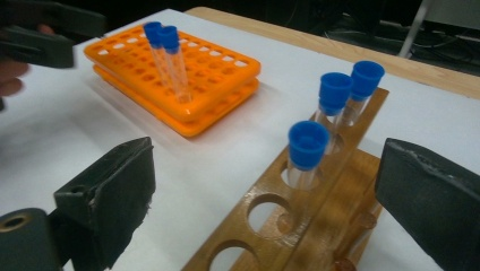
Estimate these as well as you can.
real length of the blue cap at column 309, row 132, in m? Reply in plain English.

A ruler laid along the blue cap at column 309, row 132 would read about 0.021 m.

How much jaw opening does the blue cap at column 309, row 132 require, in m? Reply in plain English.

Edge to edge, the blue cap at column 309, row 132 spans 0.014 m.

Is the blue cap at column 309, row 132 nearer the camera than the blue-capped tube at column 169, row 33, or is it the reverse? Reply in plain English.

The blue cap at column 309, row 132 and the blue-capped tube at column 169, row 33 differ in depth, and the closer of them is the blue cap.

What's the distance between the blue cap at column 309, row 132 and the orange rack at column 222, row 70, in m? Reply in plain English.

The 3D distance between the blue cap at column 309, row 132 and the orange rack at column 222, row 70 comes to 0.205 m.

